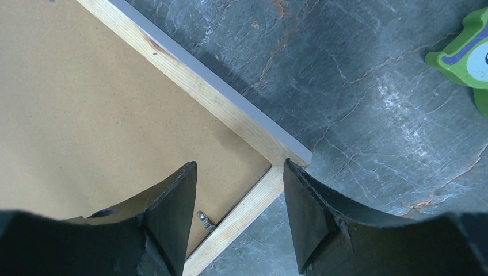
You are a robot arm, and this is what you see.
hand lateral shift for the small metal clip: 26mm left
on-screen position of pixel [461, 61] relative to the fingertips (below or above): above
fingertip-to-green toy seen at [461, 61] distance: 120mm
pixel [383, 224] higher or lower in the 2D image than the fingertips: lower
